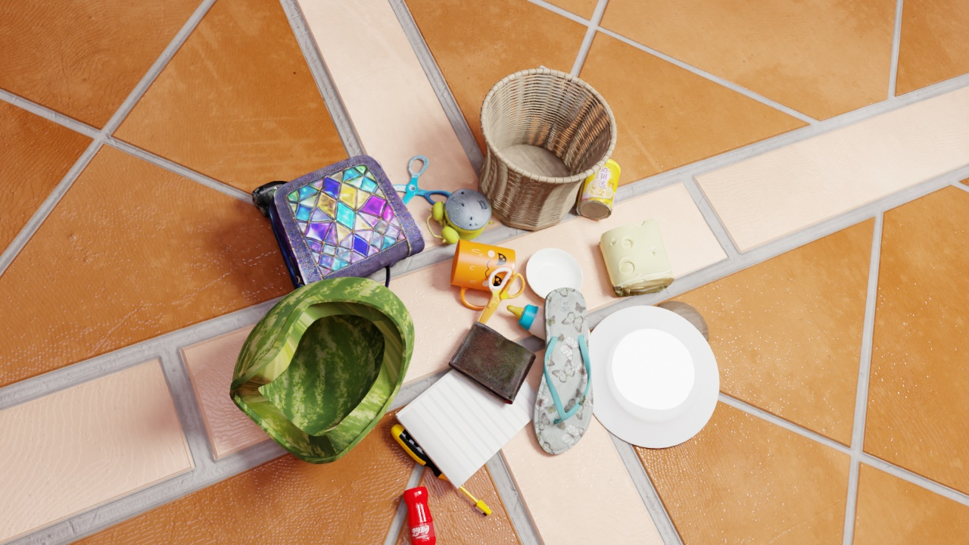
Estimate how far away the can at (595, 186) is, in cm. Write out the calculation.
Opposite edges: (610, 159), (596, 220)
Physical size ≈ 11.9 cm
Apparent size = √((610 - 596)² + (220 - 159)²) = 63 px
Focal length ≈ 690 px
Depth = focal length · physical size / apparent size = 690 · 11.9 / 63 = 130.3 cm
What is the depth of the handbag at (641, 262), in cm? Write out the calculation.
Opposite edges: (625, 225), (647, 293)
Physical size ≈ 12.8 cm
Apparent size = √((647 - 625)² + (293 - 225)²) = 71 px
Depth = focal length · physical size / apparent size = 690 · 12.8 / 71 = 124.4 cm
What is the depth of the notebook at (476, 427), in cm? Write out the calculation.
Opposite edges: (430, 459), (539, 368)
Physical size ≈ 22.3 cm
Apparent size = √((539 - 430)² + (459 - 368)²) = 142 px
Depth = focal length · physical size / apparent size = 690 · 22.3 / 142 = 108.4 cm
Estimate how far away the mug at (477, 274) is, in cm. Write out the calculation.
Opposite edges: (487, 244), (475, 310)
Physical size ≈ 11.4 cm
Apparent size = √((487 - 475)² + (310 - 244)²) = 67 px
Depth = focal length · physical size / apparent size = 690 · 11.4 / 67 = 117.4 cm
